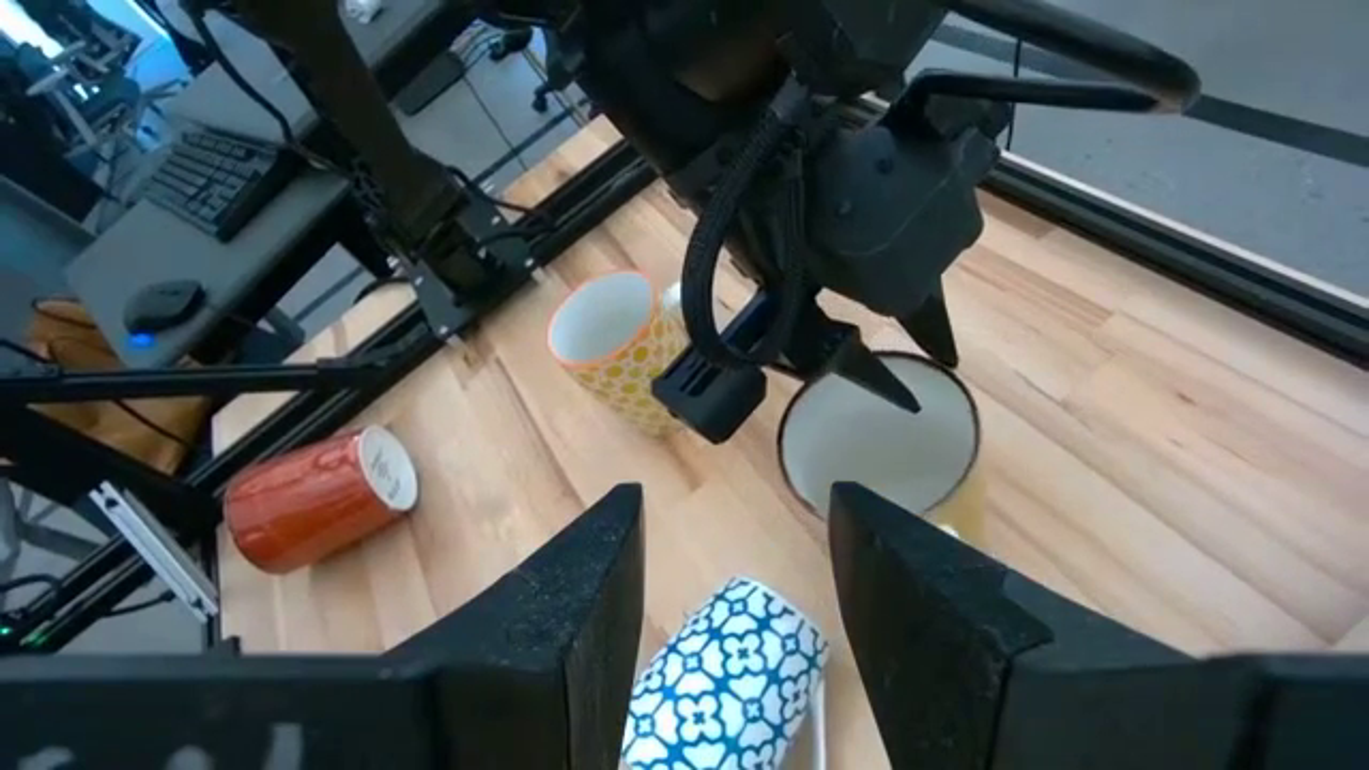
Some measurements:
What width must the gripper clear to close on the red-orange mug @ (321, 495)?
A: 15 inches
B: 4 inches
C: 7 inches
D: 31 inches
B: 4 inches
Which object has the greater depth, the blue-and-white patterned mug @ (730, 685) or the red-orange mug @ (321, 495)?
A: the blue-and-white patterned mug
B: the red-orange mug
B: the red-orange mug
